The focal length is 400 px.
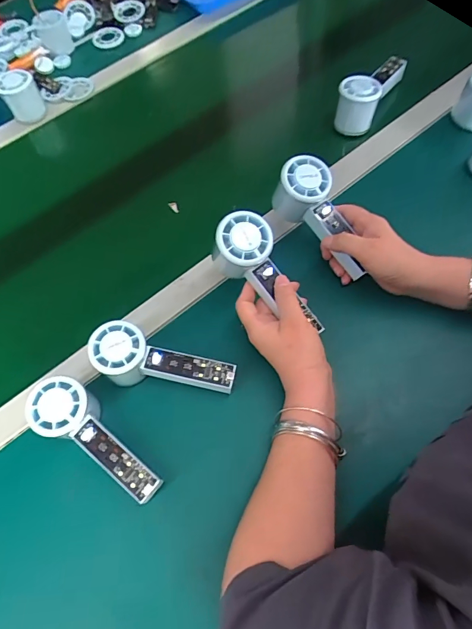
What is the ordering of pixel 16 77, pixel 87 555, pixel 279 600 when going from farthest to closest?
pixel 16 77 → pixel 87 555 → pixel 279 600

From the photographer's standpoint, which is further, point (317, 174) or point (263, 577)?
point (317, 174)

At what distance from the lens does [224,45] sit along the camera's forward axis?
0.892 m

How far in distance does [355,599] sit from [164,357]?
27.4 cm

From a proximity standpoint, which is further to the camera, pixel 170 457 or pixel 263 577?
pixel 170 457

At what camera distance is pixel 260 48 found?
0.983 m

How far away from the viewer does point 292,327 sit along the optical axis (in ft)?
1.305

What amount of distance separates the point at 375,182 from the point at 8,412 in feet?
1.831

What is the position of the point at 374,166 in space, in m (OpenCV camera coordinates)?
(0.200, -0.214, 0.590)

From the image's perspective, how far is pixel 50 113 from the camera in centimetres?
69.2

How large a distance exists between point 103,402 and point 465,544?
35.7 centimetres

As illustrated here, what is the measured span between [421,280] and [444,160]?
259mm

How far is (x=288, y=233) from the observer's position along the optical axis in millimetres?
535

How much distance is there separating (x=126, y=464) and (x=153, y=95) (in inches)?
31.12

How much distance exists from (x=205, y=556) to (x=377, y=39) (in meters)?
0.851

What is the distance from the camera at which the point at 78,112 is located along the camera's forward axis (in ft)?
2.412

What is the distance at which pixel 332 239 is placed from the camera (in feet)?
1.494

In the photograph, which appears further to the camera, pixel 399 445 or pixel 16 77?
pixel 16 77

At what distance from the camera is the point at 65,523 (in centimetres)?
39.2

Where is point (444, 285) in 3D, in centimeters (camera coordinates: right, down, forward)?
(22.4, -3.1, 43.7)

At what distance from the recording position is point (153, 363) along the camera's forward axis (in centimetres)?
42.0

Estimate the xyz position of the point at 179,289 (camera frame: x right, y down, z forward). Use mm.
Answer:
(-72, -32, 513)

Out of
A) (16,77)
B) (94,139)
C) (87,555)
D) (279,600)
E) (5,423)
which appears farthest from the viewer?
(94,139)
